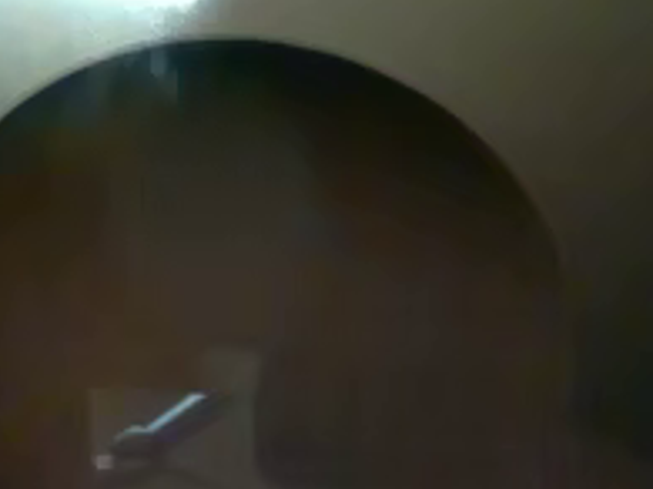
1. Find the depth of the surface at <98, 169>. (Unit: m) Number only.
0.074
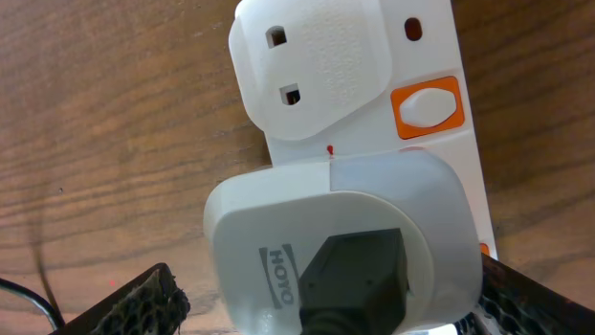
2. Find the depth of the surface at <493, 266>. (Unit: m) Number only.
0.071
